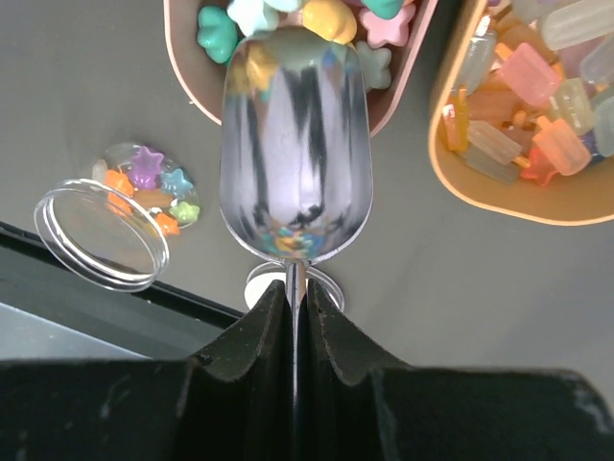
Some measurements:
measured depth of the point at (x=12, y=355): 22 in
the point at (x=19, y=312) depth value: 18 in
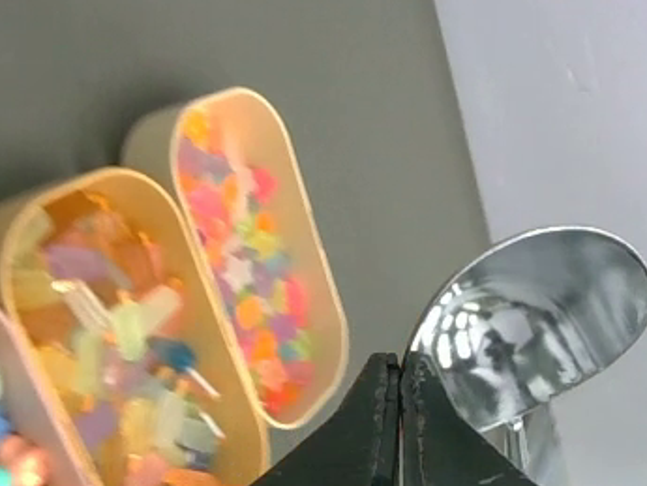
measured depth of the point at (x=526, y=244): 6 in
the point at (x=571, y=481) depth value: 38 in
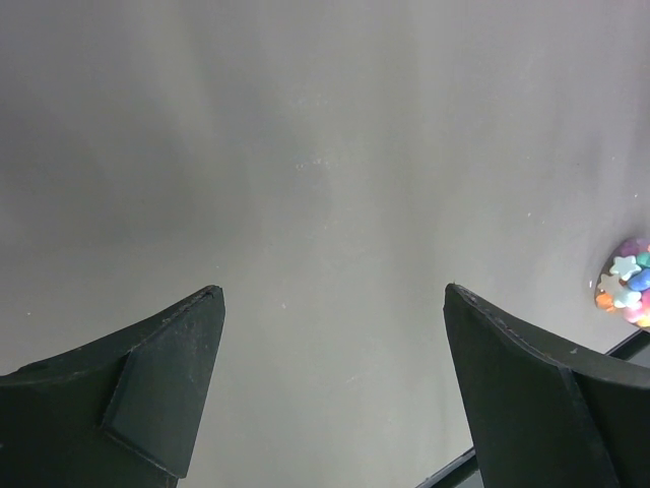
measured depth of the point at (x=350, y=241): 9 in
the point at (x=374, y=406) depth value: 11 in
